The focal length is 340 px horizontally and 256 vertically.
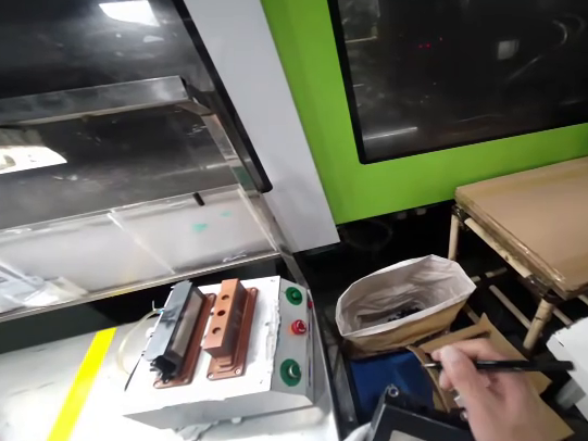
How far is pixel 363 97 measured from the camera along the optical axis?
1.245 meters

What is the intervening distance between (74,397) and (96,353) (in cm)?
12.0

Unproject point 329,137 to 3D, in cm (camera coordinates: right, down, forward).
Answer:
(7.8, -25.0, 74.8)

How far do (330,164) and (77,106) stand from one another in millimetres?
491

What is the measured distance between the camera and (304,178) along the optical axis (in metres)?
0.804

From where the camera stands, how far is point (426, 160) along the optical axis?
83.7 centimetres

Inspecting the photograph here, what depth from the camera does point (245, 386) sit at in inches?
29.40

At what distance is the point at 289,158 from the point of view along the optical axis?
750 mm

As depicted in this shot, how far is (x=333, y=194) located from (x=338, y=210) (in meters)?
0.082

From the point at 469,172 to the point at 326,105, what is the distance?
508 mm

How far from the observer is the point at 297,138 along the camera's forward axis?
702 millimetres

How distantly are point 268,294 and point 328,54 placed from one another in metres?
0.717

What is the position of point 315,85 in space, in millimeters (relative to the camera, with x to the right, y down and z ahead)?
(39, -357, 644)

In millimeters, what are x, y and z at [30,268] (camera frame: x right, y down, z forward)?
(-576, 127, 973)

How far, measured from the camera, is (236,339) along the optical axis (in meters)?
0.793

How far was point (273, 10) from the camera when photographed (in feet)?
1.731

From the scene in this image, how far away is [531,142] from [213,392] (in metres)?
1.076

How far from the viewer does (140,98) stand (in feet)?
1.499
